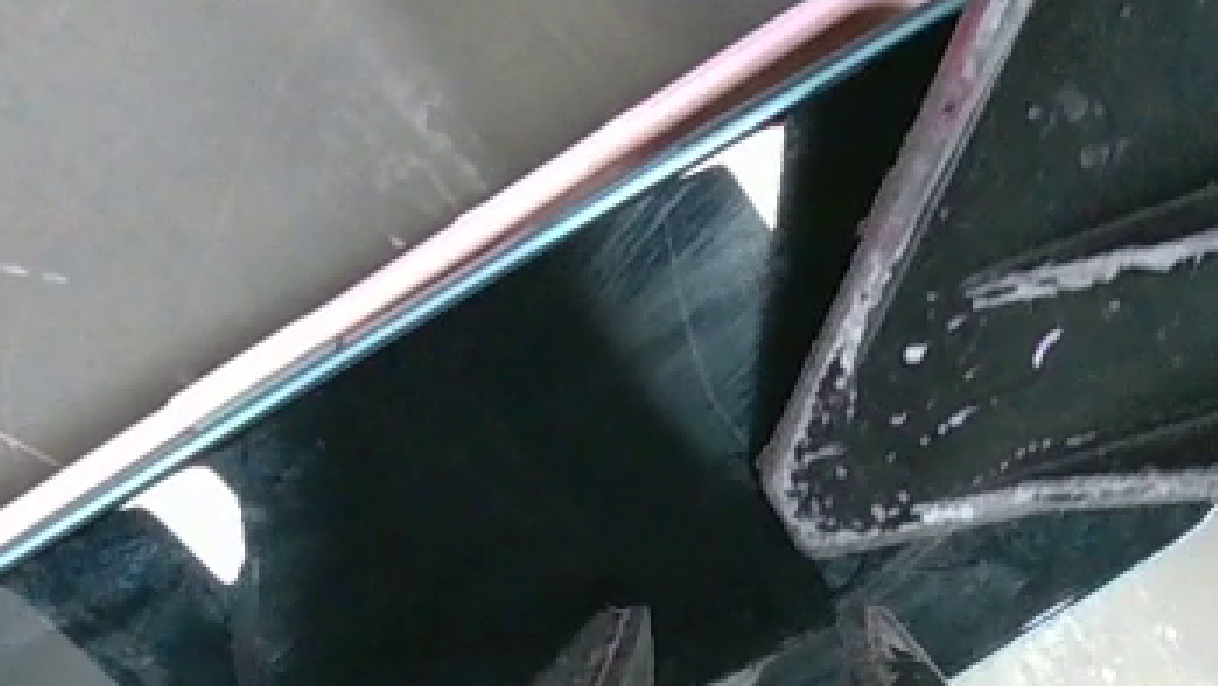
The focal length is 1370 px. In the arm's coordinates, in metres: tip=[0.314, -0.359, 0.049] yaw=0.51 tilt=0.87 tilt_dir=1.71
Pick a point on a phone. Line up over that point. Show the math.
Phone: pixel (260, 614)
Where the gripper would land: (671, 609)
Gap right in the image ≈ -0.048 m
Gap up in the image ≈ 0.004 m
Image right, in the arm's axes = (cos(yaw), sin(yaw)) = (cos(0.51), sin(0.51)) = (0.873, 0.488)
Image up, in the arm's axes = (-sin(yaw), cos(yaw)) = (-0.488, 0.873)
Move = gap right × image right + gap up × image up = -0.048 × (0.873, 0.488) + 0.004 × (-0.488, 0.873) = (-0.044, -0.020) m
Goal = tip + move = (0.314, -0.359) + (-0.044, -0.020) = (0.270, -0.379) m
Distance to move = √((-0.044)² + (-0.020)²) = 0.048 m
Already lined up (within 0.02 m)? 0.048 ≥ 0.02, so no
